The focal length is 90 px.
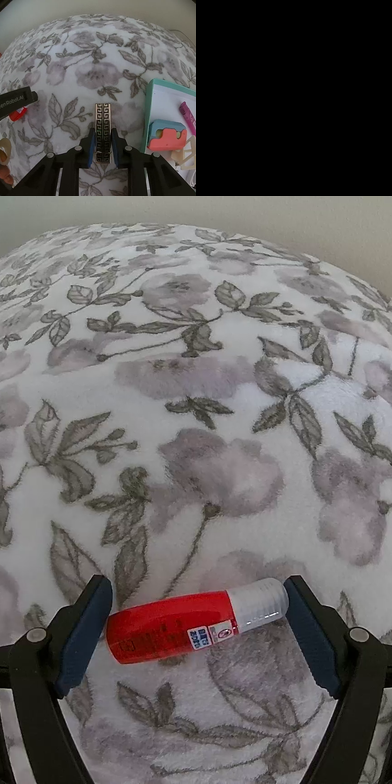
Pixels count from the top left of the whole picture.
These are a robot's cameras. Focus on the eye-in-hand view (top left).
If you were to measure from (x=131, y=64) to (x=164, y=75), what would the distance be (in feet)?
0.225

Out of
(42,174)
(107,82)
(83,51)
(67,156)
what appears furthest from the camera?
(83,51)

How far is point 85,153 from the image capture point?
0.072m

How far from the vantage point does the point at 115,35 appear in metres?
0.172

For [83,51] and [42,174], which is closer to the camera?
[42,174]

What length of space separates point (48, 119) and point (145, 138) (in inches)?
5.84

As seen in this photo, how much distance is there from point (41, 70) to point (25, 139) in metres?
0.154

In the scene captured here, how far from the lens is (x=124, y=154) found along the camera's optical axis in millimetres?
68

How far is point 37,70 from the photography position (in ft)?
0.593

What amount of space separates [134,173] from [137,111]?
0.318ft

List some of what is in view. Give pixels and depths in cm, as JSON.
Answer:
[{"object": "shiny patterned metal bar", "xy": [102, 120], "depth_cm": 11.8}, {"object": "smooth teal-rimmed plastic tray", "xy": [147, 114], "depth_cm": 10.6}]

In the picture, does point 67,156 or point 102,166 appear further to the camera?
point 102,166

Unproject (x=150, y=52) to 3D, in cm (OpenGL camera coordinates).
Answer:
(11.1, 10.0, -15.8)

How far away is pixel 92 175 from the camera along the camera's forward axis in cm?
10.3

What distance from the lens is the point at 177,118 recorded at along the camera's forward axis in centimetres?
11.1

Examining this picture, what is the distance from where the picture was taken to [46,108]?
14.5 cm

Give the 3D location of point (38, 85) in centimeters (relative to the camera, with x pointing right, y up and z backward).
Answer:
(-12.4, 2.9, -16.5)

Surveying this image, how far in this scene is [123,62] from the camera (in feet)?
0.516
